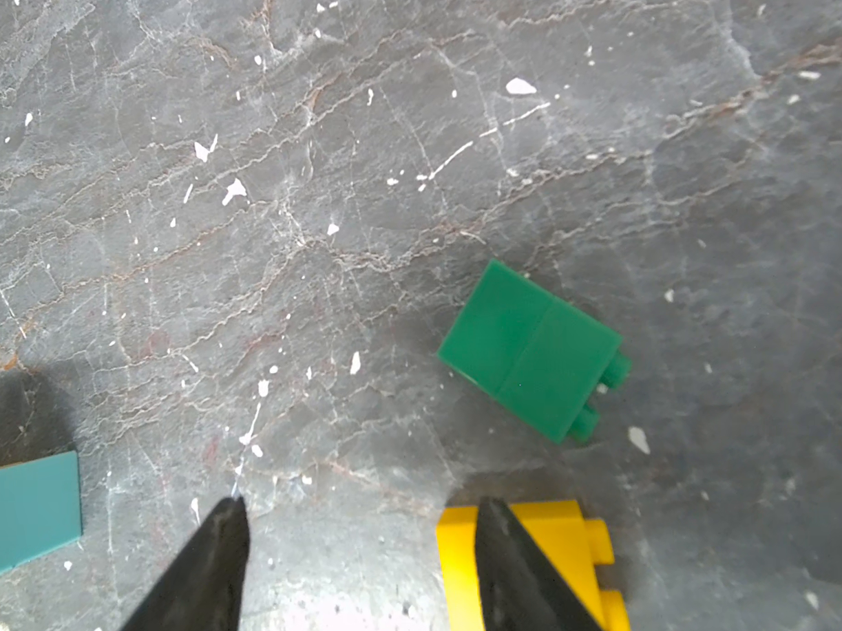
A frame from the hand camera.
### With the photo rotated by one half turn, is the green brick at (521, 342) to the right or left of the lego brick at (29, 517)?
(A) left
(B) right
A

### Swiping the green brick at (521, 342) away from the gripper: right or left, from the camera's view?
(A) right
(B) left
A

